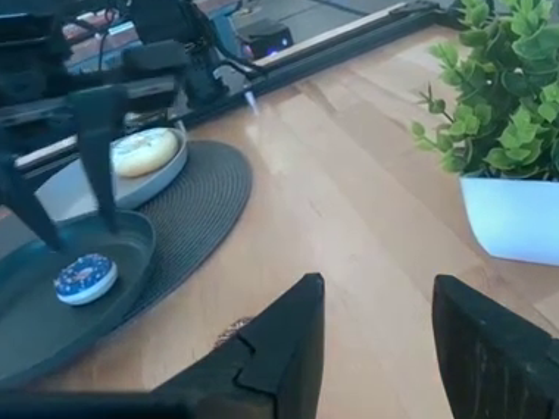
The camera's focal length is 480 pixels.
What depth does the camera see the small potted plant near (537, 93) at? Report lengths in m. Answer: 0.216 m
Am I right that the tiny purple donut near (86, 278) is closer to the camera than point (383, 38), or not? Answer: yep
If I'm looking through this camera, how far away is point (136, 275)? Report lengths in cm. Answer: 40.1 cm
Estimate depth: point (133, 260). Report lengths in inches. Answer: 16.6 in
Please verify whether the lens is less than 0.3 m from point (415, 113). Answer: nope
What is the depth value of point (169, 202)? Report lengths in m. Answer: 0.508 m
